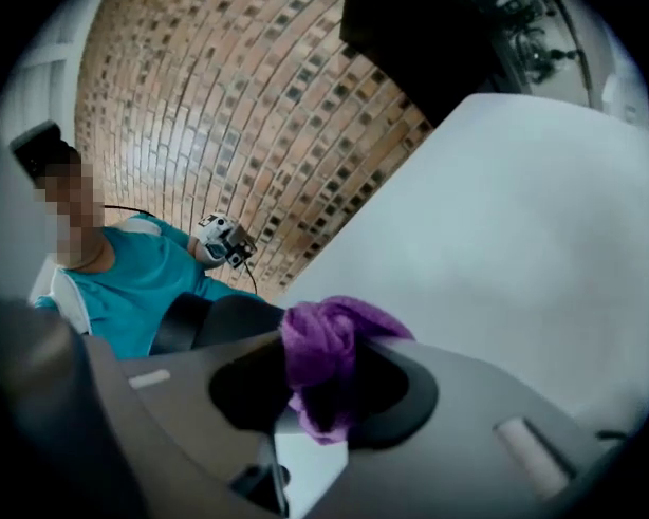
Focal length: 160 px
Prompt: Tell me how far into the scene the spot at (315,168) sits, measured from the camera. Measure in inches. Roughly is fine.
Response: Approximately 21 inches.

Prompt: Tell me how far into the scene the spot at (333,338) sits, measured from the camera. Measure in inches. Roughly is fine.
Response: Approximately 3 inches.

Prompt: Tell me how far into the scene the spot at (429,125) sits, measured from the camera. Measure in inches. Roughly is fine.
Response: Approximately 16 inches.

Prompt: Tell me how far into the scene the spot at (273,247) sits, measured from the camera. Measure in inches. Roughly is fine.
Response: Approximately 32 inches.

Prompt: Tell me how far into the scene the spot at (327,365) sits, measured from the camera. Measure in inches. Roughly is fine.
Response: Approximately 3 inches.

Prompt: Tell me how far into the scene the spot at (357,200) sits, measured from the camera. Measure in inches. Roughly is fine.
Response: Approximately 25 inches.

